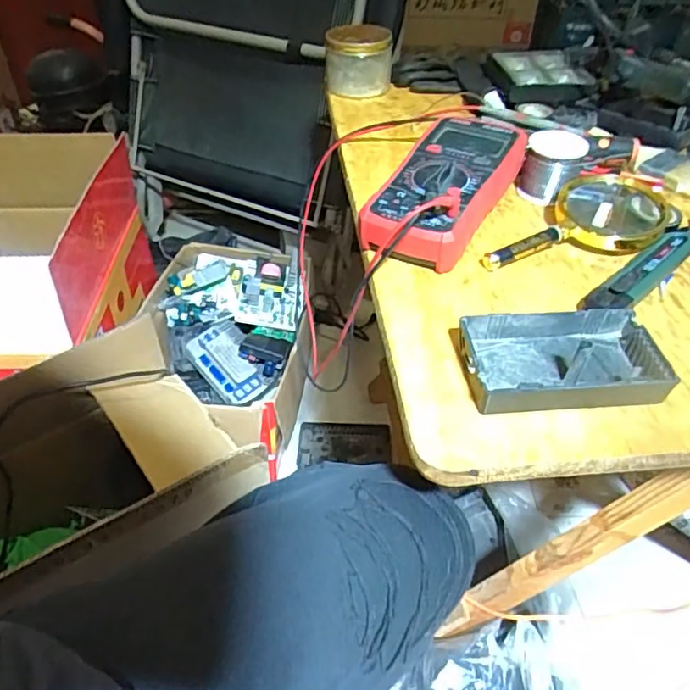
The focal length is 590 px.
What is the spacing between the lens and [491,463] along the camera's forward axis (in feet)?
1.122

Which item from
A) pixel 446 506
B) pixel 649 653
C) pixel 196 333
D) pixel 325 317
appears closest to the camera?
pixel 446 506

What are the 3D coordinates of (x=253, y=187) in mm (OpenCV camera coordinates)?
(-176, -304, 1137)

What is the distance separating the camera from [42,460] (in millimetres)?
691

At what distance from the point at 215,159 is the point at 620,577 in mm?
1017

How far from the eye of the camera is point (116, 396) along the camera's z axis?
2.173 ft

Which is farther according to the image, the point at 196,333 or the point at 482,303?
the point at 196,333

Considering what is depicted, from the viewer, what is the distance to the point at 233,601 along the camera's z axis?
354 mm

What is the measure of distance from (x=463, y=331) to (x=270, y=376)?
1.826ft

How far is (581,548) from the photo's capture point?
2.061 ft

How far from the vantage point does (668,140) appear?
62.4 cm

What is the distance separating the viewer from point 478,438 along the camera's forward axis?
353 millimetres

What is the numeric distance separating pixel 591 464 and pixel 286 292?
2.428ft

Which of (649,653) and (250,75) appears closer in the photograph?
(649,653)

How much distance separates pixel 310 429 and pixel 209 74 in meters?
0.674

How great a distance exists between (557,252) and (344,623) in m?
0.338

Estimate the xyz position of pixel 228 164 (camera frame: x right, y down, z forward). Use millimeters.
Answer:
(-227, -352, 1145)

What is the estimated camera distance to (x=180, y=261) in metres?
1.083

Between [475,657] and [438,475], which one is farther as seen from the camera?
[475,657]

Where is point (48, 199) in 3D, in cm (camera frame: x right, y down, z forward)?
(-51.5, -25.2, 102.2)

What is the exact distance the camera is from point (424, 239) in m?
0.455

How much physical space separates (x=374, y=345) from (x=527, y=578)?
1.924 feet

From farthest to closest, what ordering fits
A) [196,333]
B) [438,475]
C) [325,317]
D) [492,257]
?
[325,317] → [196,333] → [492,257] → [438,475]
